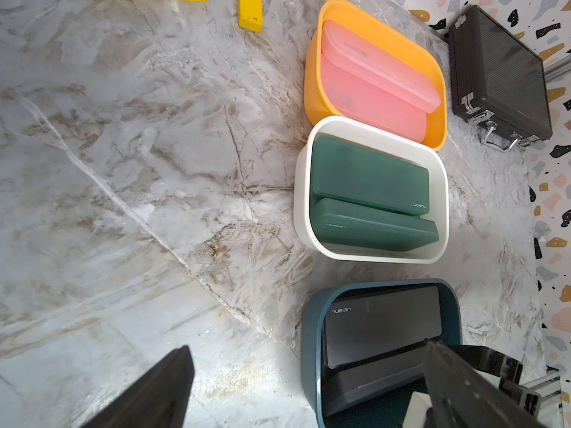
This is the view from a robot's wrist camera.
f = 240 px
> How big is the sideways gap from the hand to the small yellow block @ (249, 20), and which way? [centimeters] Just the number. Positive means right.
-7.7
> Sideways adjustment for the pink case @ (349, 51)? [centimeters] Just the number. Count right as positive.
5.4
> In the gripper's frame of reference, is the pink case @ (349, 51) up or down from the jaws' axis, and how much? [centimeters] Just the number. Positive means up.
13.4
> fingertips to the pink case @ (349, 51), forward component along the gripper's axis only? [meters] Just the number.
0.314
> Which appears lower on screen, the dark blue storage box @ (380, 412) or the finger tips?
The dark blue storage box @ (380, 412).
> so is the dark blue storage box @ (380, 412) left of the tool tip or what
No.
